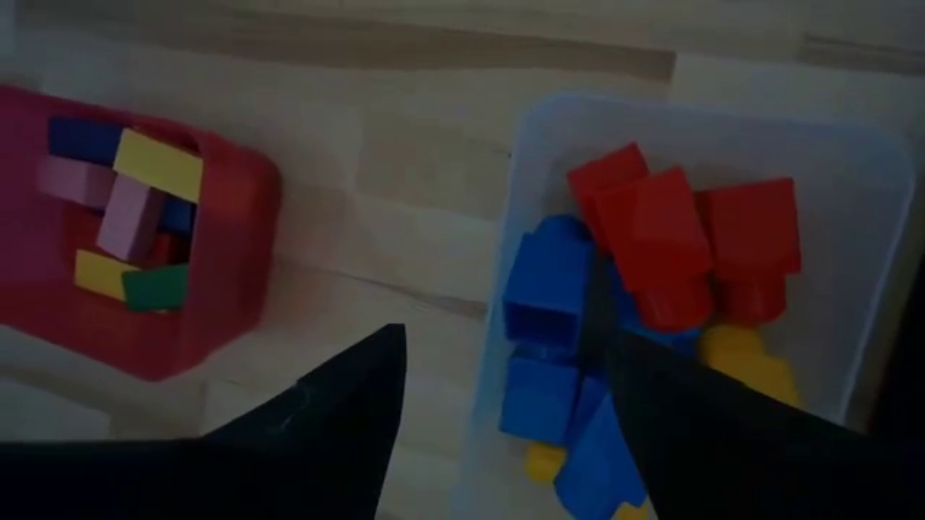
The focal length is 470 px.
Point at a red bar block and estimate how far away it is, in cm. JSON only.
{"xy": [622, 166], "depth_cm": 19.7}
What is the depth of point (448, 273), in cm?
25.5
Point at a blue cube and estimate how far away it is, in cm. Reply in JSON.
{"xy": [541, 389], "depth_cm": 21.0}
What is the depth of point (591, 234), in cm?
20.6
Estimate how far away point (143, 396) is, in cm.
31.9
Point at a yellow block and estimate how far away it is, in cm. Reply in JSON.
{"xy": [155, 163], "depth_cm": 24.6}
